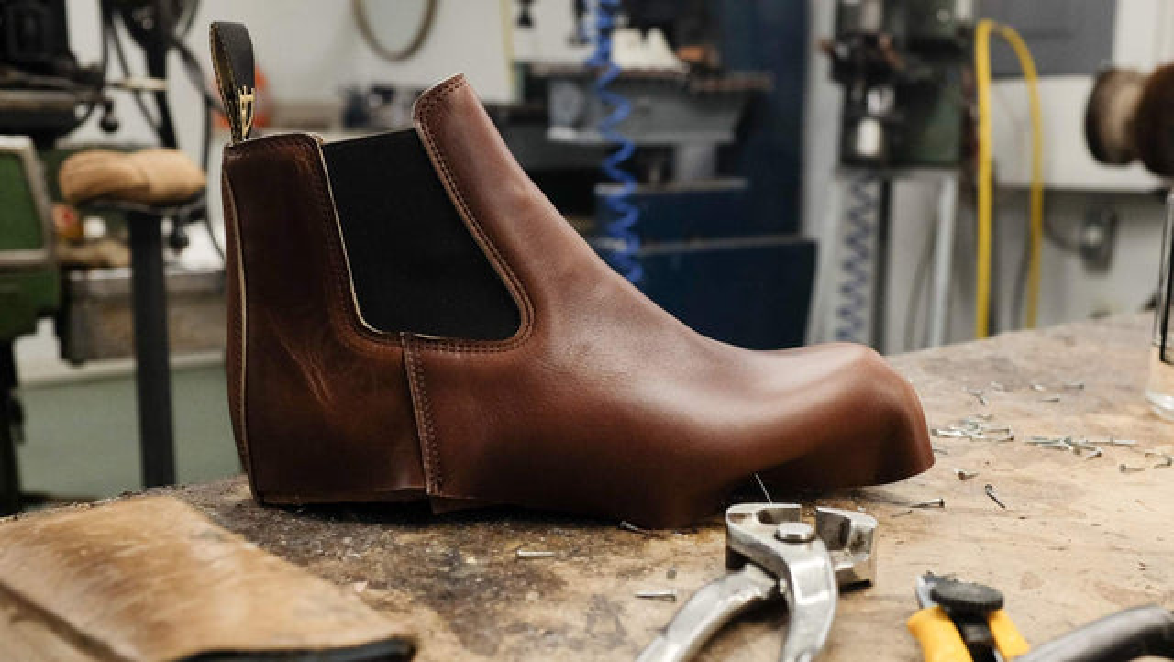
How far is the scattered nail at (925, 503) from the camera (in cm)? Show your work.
Edge pixels: (909, 505), (945, 505)
Real span ≈ 2.3 cm
Apparent span = 945 - 909 = 36 px
Focal length ≈ 1080 px
Depth = focal length × real span / apparent span = 1080 × 2.3 / 36 = 69.0 cm
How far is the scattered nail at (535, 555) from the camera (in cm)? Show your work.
Edge pixels: (515, 554), (555, 556)
Real span ≈ 2.2 cm
Apparent span = √((555 - 515)² + (556 - 554)²) = 40 px
Depth = focal length × real span / apparent span = 1080 × 2.2 / 40 = 59.4 cm
